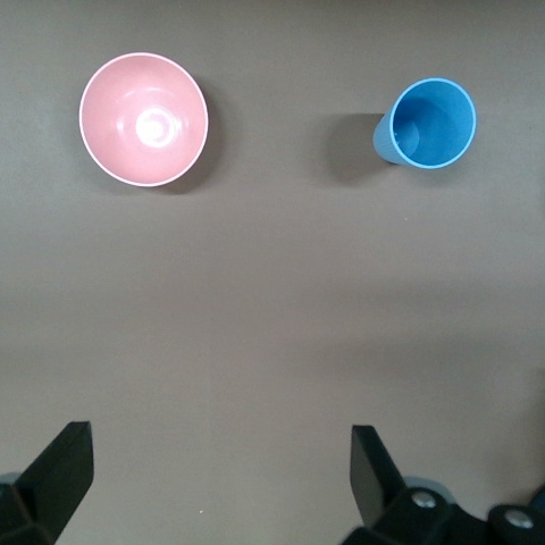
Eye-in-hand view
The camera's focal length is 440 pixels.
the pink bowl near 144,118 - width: 5in
